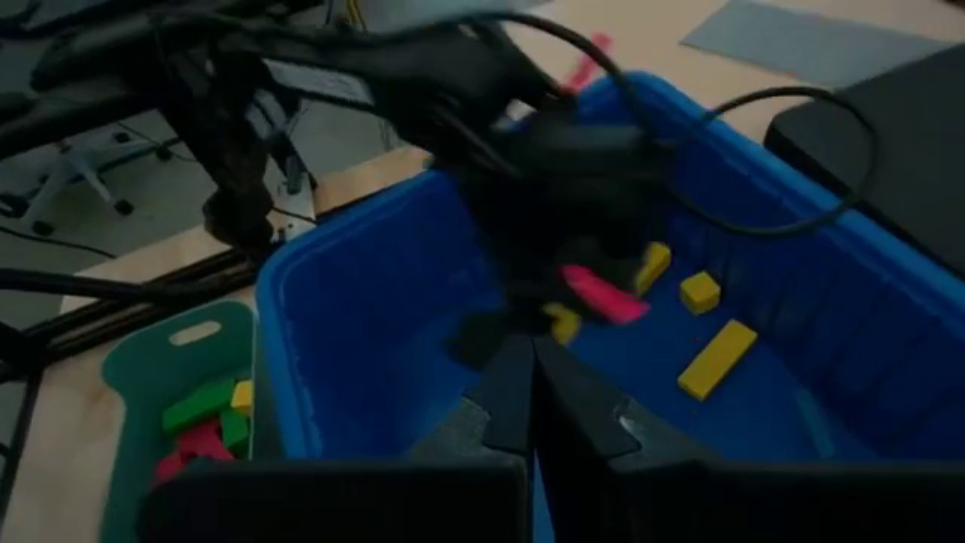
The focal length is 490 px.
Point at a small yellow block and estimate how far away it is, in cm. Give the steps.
Location: (698, 287)
Endpoints: (691, 276), (708, 310)
Size in the image = √((708 − 691)² + (310 − 276)²) = 38 px
Actual size ≈ 4.0 cm
Distance from the camera = focal length × actual size / size in the image = 490 × 4.0 / 38 = 51.6 cm
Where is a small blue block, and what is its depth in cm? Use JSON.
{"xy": [811, 414], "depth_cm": 44.4}
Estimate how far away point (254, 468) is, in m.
0.035
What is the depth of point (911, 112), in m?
0.616
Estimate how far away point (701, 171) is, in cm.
46.0
